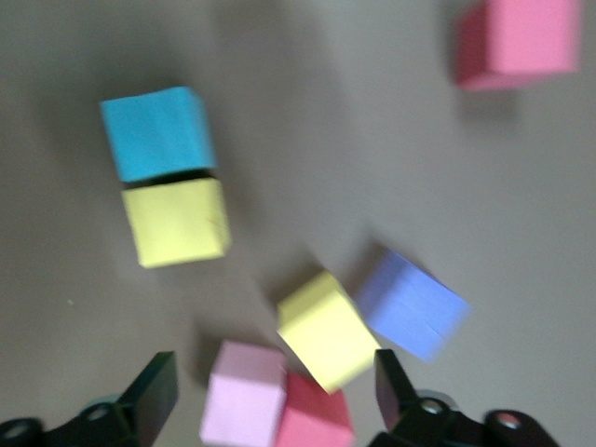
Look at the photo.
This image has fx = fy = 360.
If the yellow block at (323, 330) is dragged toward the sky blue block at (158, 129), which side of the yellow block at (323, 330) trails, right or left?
right
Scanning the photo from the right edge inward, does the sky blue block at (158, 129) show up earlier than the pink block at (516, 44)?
no
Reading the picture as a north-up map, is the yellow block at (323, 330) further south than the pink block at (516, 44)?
yes
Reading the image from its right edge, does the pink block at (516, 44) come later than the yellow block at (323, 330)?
no
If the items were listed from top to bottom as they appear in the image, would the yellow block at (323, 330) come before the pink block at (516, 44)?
no
